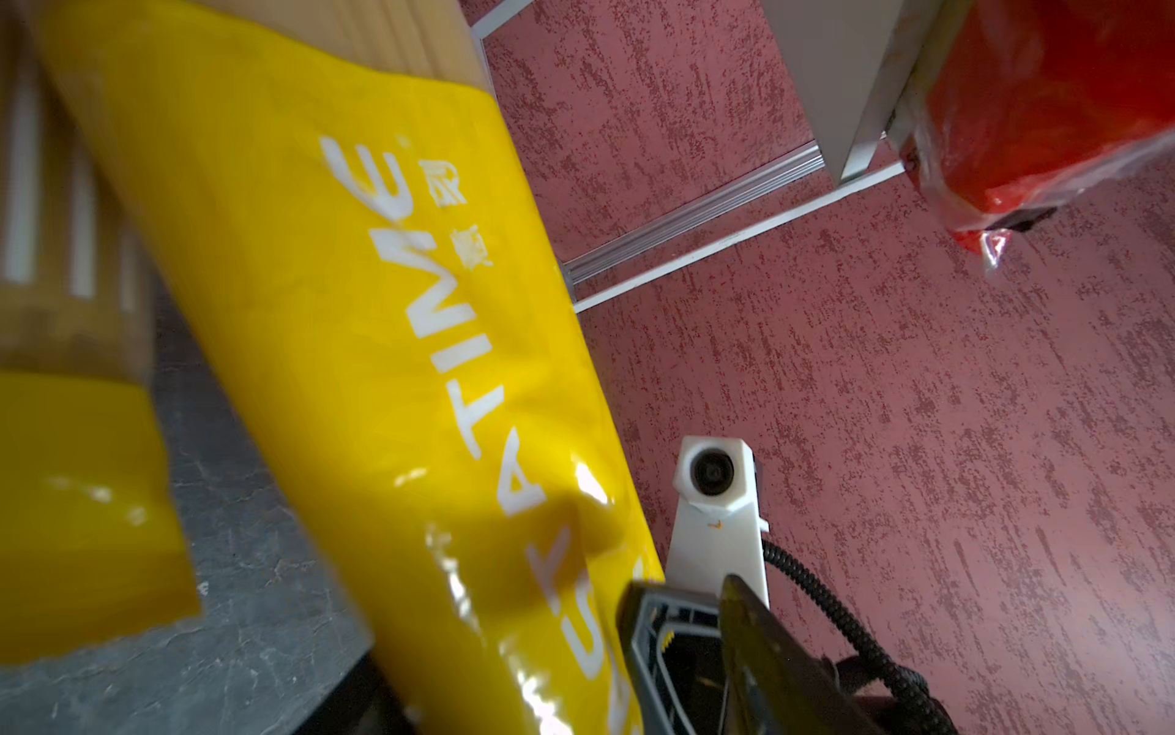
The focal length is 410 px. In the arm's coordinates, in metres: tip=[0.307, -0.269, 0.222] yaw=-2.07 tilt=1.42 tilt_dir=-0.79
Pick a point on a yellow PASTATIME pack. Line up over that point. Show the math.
Yellow PASTATIME pack: at (381, 356)
Going straight down, the gripper lands at: (111, 693)
Gap right in the picture: about -0.064 m (measured in the arm's xy plane; from this camera angle, the point appears right of the landing spot)
Gap up in the picture: about 0.017 m
Picture right, in the arm's axes = (cos(yaw), sin(yaw)) = (cos(-2.07), sin(-2.07)) = (-0.479, -0.878)
Picture up, in the arm's axes = (-sin(yaw), cos(yaw)) = (0.878, -0.479)
Move = gap right * picture right + gap up * picture up = -0.064 * (-0.479, -0.878) + 0.017 * (0.878, -0.479) = (0.046, 0.048) m
Target = tip + move = (0.307, -0.269) + (0.046, 0.048) = (0.353, -0.221) m
Length of the move = sqrt(0.046^2 + 0.048^2) = 0.066 m
Lined up before the move (within 0.02 m)? 0.066 >= 0.02, so no
